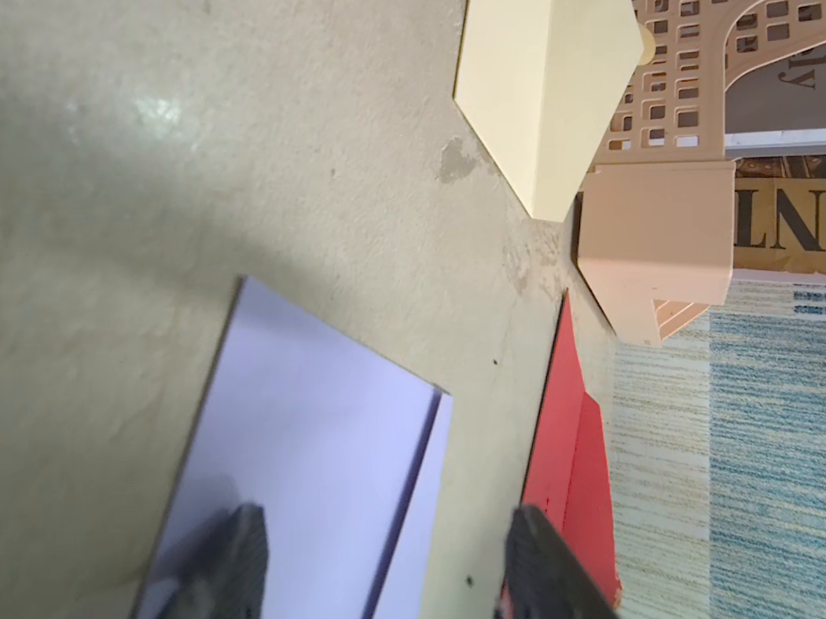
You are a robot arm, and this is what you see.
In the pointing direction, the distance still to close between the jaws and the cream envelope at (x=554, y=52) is 20cm.
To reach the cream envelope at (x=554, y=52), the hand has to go right.
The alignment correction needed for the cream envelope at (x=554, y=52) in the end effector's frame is 8cm right and 5cm up.
